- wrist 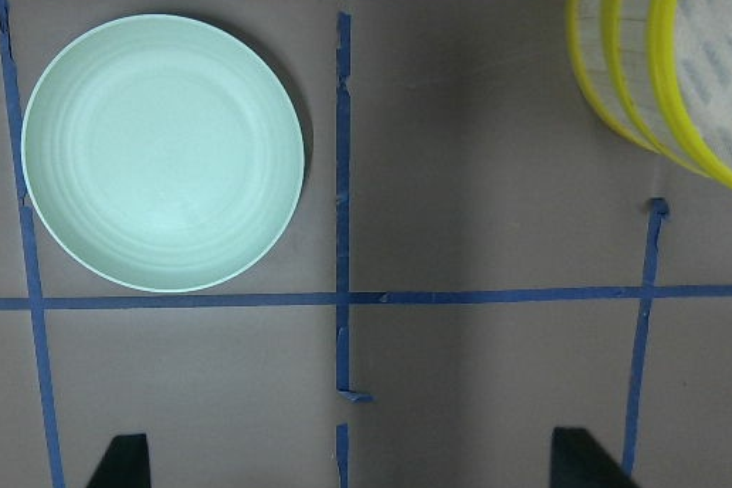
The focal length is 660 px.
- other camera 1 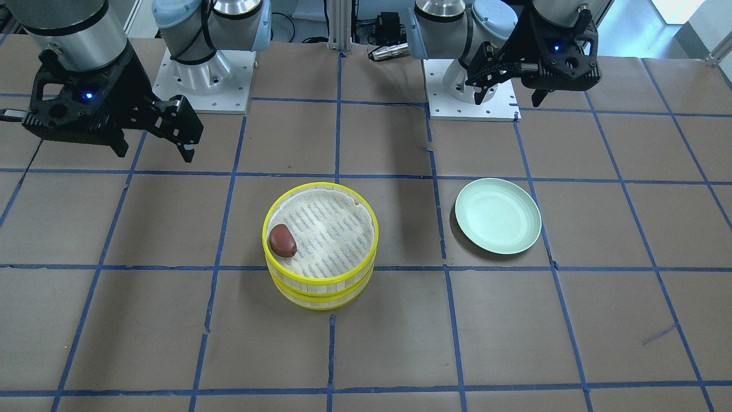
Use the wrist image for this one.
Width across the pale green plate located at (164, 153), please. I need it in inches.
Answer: 7.9 inches
